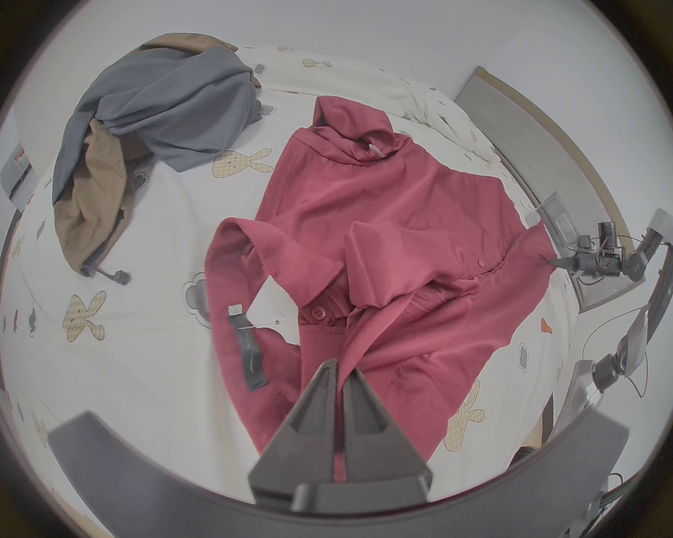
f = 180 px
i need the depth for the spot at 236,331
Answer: Approximately 10.8 centimeters
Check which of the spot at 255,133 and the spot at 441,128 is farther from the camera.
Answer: The spot at 441,128
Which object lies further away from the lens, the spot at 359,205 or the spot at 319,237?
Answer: The spot at 359,205
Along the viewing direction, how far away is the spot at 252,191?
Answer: Approximately 18.2 centimeters
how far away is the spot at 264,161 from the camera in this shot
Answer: Approximately 20.6 centimeters
